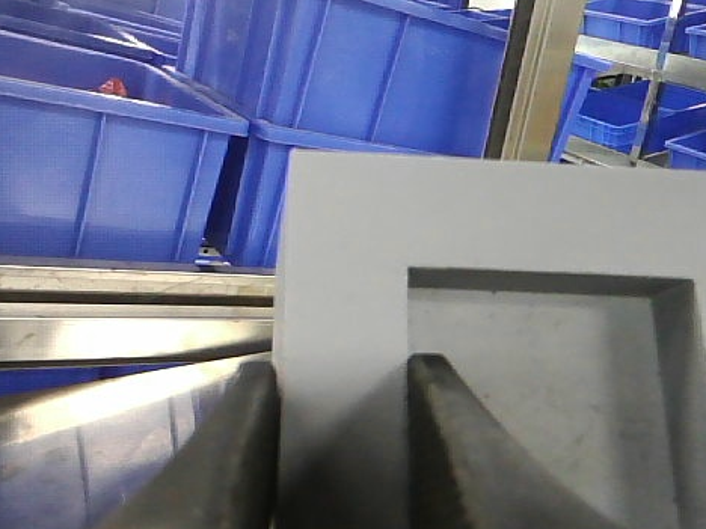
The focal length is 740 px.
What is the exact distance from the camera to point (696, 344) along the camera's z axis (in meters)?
0.137

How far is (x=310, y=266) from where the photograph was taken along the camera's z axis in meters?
0.132

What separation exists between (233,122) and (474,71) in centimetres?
30.8

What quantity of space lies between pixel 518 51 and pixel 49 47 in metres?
0.646

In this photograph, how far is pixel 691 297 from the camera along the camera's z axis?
0.138 meters

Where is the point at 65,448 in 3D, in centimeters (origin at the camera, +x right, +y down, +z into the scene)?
(-21.5, 13.8, 56.8)

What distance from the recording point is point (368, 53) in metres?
0.790

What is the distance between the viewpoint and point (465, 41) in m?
0.841

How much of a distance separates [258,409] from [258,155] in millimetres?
704

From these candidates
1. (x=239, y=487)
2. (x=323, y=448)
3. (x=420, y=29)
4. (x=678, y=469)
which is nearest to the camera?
(x=239, y=487)

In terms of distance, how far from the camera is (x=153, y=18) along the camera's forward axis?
4.816 feet

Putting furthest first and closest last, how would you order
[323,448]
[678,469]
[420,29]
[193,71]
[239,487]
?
[193,71], [420,29], [678,469], [323,448], [239,487]

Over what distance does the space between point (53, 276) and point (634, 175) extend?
59.9 centimetres

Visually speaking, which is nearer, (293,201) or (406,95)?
(293,201)

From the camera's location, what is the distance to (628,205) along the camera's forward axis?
141mm

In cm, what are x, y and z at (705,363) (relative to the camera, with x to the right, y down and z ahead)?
(6.2, 1.8, 13.5)

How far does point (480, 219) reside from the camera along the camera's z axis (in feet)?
0.454

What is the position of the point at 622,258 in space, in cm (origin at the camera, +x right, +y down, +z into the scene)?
(5.0, -0.1, 13.9)

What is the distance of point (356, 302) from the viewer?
0.132m

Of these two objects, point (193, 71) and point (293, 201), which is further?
point (193, 71)

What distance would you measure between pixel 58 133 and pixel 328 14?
290mm

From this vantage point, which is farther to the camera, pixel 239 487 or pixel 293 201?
pixel 293 201

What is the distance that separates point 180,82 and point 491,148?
397 millimetres
